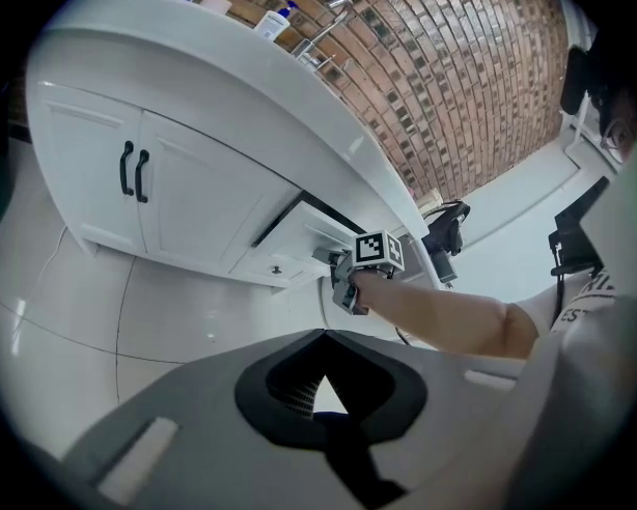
Question: Would you say the surface at (254, 134) or the surface at (466, 251) is farther from the camera? Tell me briefly.
Answer: The surface at (466, 251) sits farther back.

Question: distance from camera to the surface at (407, 200)? Tell me briefly.
Answer: The camera is 31 cm from the surface at (407, 200).

Question: in the picture how much farther away the surface at (397, 175) is than the surface at (353, 120)
Tell me briefly.
Answer: Roughly 9 cm farther from the camera.

Question: Quick sanity check: the surface at (227, 317) more than 100 cm out from the camera?
Answer: No.

Question: i need the depth for the surface at (330, 118)
Tell me briefly.
Answer: Looks like 16 cm.

Question: Please compute the straight-line distance between the surface at (466, 251) and the surface at (330, 118). Tell me briefly.
Answer: roughly 139 cm

